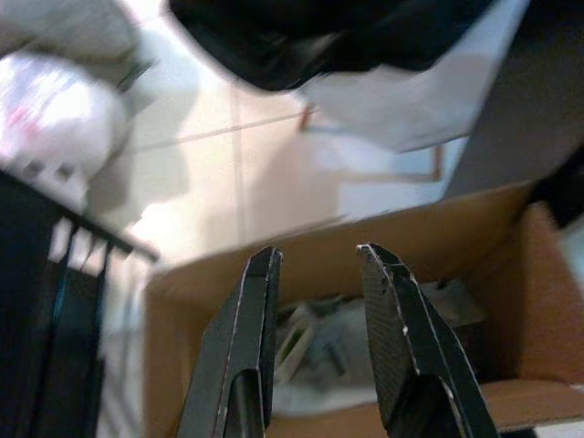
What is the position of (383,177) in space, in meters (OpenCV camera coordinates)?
(0.202, -0.093, 0.839)

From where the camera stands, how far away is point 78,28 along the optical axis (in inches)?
35.59

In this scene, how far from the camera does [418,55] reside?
46.4cm

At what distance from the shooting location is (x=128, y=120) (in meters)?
1.052

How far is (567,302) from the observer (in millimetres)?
359

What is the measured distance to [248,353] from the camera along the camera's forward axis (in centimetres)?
6.7

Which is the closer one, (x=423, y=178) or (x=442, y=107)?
(x=442, y=107)

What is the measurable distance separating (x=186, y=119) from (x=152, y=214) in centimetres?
28.3

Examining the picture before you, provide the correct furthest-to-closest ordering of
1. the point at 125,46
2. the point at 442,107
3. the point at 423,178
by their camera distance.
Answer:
1. the point at 125,46
2. the point at 423,178
3. the point at 442,107

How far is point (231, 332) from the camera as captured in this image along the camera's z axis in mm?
72

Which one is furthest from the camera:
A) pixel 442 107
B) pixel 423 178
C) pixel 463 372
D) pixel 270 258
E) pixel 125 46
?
pixel 125 46

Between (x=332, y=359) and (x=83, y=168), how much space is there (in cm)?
71.3

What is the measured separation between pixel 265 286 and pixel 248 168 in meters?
0.855

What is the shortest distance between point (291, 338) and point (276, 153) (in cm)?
48.7

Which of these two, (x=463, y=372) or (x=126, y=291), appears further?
(x=126, y=291)

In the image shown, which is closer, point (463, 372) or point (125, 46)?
point (463, 372)

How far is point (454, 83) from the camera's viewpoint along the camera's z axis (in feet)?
1.685

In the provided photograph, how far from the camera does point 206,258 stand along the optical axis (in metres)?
0.429

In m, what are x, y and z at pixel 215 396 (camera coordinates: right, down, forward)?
(-0.013, 0.030, 0.063)

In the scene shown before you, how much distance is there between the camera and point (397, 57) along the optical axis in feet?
1.548

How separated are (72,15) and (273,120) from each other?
0.529m

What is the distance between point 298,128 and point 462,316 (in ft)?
1.877

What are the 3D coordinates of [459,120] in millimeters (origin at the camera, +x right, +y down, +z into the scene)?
(264, -156, 593)
